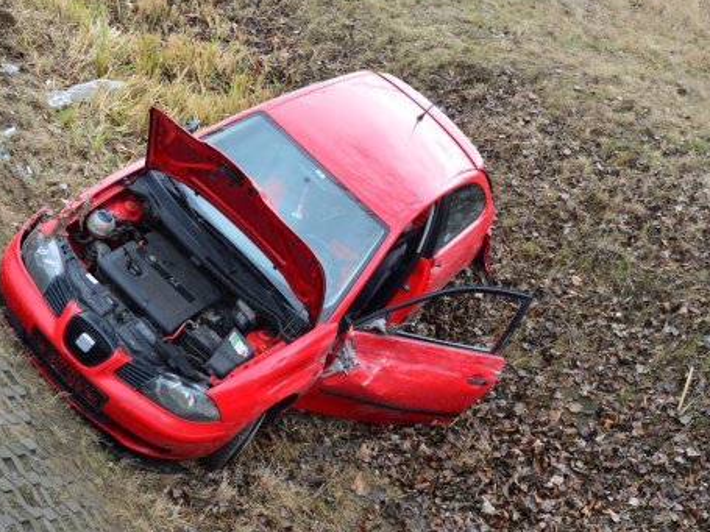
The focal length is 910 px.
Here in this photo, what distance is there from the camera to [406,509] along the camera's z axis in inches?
238

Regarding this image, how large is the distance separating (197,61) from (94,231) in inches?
198

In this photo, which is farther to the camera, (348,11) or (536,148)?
(348,11)

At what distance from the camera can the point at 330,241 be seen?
585cm

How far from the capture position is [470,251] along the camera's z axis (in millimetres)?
7426

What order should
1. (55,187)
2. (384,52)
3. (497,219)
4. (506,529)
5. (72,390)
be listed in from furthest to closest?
(384,52), (497,219), (55,187), (506,529), (72,390)

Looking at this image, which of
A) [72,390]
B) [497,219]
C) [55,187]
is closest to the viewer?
[72,390]

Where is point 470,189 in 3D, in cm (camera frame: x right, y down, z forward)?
(87, -58, 695)

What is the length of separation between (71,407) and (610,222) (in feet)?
17.9

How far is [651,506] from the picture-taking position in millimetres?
6326

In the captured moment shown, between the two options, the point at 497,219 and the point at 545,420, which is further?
the point at 497,219

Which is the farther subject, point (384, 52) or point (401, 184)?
point (384, 52)

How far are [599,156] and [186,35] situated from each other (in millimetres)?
5020

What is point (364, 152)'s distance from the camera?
6410 millimetres

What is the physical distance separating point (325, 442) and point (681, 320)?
3.35 m

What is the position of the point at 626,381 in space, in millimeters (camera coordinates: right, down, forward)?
(2149, 915, 7268)

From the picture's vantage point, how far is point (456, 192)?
22.0 feet

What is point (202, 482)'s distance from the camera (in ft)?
17.9

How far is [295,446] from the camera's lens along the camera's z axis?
607 cm

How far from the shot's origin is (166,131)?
536cm

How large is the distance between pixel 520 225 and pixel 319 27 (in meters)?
4.56

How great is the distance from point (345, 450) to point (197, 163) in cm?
226

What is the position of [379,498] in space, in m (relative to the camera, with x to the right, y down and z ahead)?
(0.17, 1.54, 6.04)
